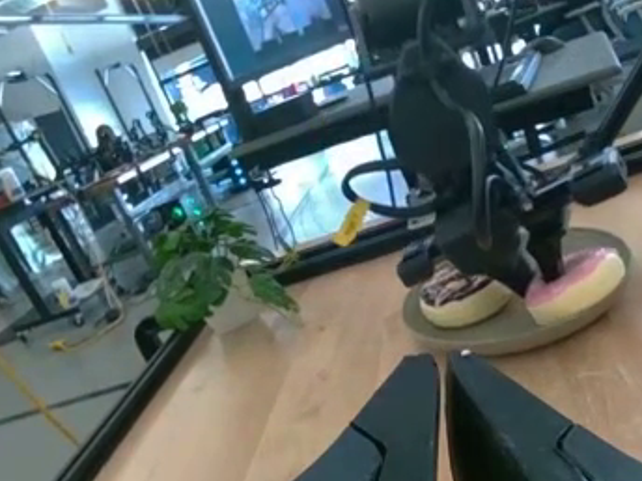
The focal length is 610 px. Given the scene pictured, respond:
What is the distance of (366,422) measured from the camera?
76 millimetres

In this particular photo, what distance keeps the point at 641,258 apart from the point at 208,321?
448 millimetres

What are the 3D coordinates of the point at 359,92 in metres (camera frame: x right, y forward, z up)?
(0.080, 1.230, 0.299)

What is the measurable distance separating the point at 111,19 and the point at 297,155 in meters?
3.919

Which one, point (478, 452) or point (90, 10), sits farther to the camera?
point (90, 10)

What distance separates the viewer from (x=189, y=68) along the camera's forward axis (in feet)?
14.845

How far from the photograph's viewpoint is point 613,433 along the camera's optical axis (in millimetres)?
321

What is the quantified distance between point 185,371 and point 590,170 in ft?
1.487

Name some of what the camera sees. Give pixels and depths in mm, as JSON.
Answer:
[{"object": "brown donut", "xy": [458, 299], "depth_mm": 493}]

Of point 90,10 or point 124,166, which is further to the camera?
point 90,10

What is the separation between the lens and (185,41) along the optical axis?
4569 millimetres

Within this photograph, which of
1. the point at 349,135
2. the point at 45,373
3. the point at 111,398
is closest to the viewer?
the point at 349,135

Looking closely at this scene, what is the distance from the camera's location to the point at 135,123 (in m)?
4.477

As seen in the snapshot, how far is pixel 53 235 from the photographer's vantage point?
3.786 meters

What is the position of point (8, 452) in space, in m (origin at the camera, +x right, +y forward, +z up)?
(-1.288, 2.590, -0.881)

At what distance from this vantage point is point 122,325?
3.559 meters

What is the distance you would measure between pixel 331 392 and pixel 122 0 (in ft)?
15.953

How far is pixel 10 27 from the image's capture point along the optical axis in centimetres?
443.1
